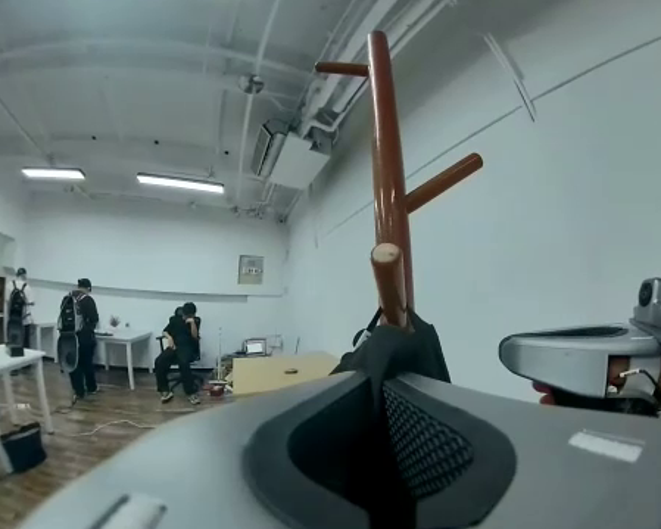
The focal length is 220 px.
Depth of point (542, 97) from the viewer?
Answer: Its depth is about 0.60 m.
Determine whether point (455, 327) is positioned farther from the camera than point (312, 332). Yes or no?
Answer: no
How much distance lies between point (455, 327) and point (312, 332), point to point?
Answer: About 2.10 m apart.
